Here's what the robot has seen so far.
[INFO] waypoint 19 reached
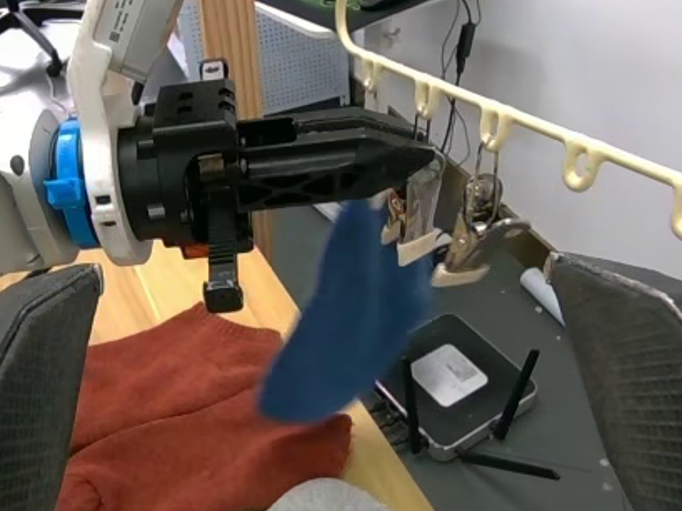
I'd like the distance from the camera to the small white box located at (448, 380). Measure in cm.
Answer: 116.7 centimeters
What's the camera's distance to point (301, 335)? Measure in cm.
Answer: 30.0 centimeters
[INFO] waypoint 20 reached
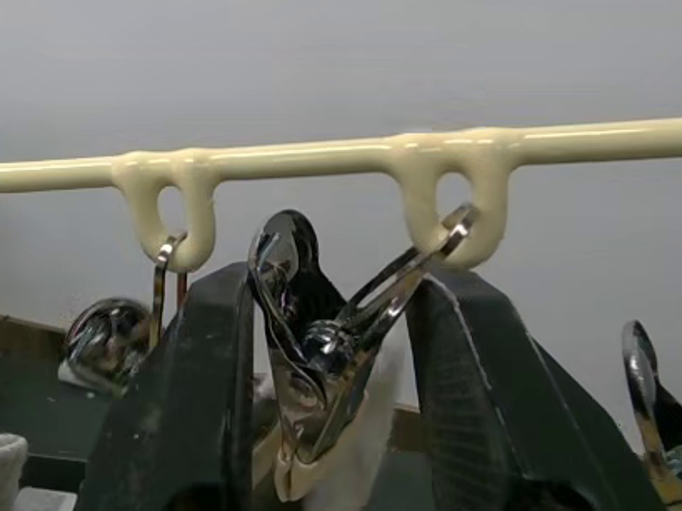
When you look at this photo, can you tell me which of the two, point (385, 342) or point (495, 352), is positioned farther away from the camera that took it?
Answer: Point (385, 342)
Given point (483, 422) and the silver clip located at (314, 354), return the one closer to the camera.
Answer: Point (483, 422)
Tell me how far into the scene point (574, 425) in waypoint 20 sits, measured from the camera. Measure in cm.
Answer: 7.0 centimeters
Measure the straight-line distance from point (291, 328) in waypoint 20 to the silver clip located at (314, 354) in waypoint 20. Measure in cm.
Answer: 0.5 centimeters
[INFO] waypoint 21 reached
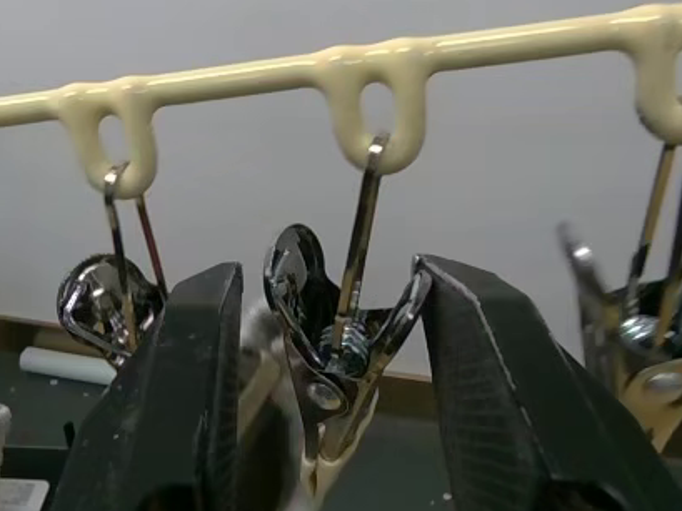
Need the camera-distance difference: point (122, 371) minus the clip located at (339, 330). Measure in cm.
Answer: -4.6 centimeters
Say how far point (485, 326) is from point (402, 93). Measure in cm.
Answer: 5.7 centimeters
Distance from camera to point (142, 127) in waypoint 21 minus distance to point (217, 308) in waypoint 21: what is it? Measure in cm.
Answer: 4.9 centimeters
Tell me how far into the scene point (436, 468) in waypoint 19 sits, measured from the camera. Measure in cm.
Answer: 108.3 centimeters
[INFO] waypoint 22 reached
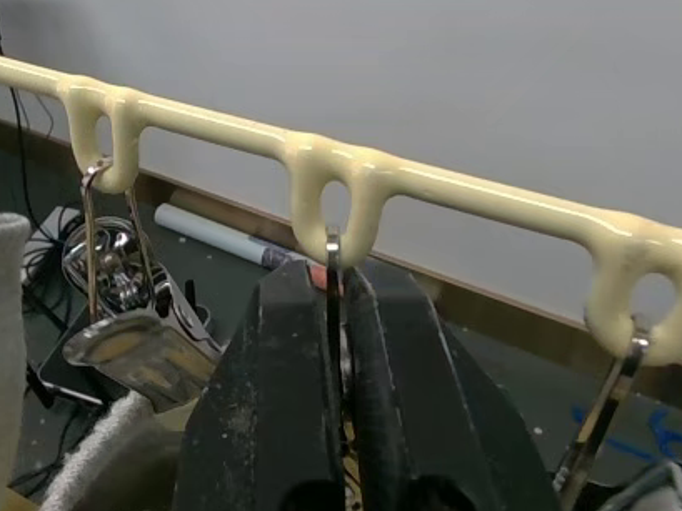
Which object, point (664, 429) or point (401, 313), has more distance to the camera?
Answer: Point (664, 429)
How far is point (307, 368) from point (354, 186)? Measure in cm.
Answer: 3.4 centimeters
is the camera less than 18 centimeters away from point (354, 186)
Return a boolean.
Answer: True
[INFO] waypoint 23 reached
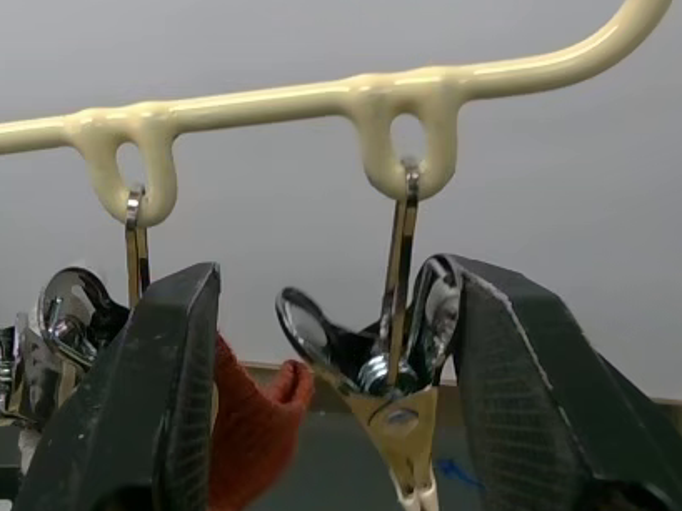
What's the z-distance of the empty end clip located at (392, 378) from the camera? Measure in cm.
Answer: 11.2 centimeters
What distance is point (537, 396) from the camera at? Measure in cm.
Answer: 7.2 centimeters
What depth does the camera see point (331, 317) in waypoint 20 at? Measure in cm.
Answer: 10.1 centimeters
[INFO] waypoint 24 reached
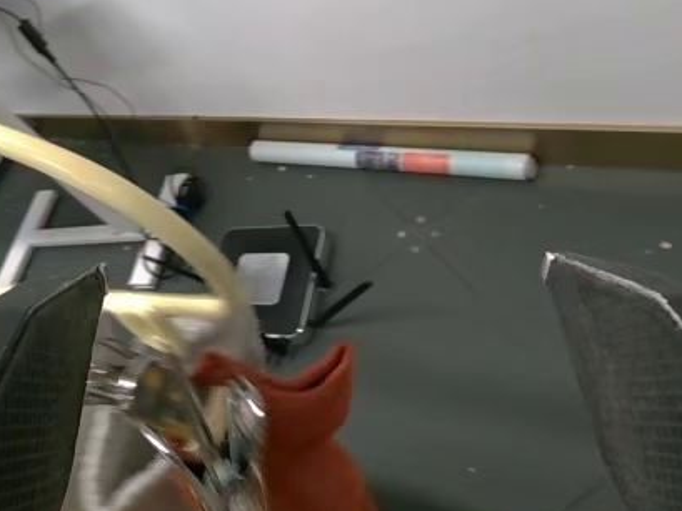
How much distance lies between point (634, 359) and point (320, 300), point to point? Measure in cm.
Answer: 106.8 centimeters
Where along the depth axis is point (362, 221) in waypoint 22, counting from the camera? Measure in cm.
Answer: 9.7 centimeters
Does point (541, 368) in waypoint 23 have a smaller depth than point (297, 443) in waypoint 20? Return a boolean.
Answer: True
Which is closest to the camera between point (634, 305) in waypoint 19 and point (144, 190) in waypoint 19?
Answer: Point (634, 305) in waypoint 19
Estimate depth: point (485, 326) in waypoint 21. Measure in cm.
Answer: 8.0 centimeters
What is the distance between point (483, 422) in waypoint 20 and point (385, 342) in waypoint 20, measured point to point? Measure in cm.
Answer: 3.5 centimeters
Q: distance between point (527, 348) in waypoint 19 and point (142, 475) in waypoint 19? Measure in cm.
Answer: 100.3 centimeters
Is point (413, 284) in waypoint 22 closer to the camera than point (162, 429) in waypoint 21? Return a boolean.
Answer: False
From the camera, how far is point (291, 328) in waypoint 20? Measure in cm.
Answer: 10.0 centimeters
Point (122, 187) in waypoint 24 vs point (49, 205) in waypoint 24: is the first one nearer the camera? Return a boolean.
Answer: True
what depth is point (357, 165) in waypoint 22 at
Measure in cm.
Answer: 9.5 centimeters
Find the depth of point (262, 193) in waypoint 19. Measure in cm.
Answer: 23.6 centimeters
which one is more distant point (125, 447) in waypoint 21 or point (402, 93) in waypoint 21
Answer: Point (402, 93) in waypoint 21
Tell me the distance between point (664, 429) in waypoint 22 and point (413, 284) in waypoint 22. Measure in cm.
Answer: 102.3 centimeters
